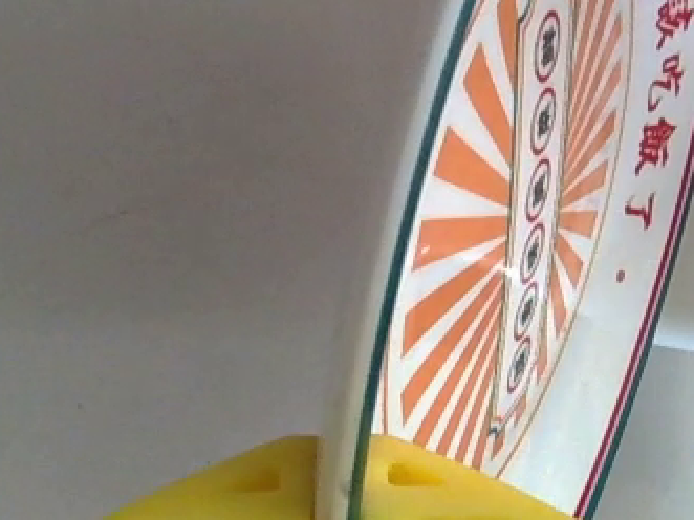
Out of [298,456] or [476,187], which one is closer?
[298,456]

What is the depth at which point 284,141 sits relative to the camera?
247 mm

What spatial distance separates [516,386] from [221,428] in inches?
3.90

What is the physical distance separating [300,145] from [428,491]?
0.603ft

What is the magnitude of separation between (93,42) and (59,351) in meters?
0.07

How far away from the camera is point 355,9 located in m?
0.27

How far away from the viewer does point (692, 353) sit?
0.50 meters

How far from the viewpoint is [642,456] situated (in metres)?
0.45

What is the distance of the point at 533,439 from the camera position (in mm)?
186

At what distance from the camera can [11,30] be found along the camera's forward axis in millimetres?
178

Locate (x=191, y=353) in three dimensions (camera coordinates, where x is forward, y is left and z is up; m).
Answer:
(0.226, 0.042, -0.025)

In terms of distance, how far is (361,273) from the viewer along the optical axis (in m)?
0.07

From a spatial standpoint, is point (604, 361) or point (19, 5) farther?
point (604, 361)

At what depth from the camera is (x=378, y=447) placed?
8.9 cm

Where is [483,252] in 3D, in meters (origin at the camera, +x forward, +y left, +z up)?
(0.132, -0.022, 0.001)

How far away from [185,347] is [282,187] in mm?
56

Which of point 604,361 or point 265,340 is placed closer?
point 604,361
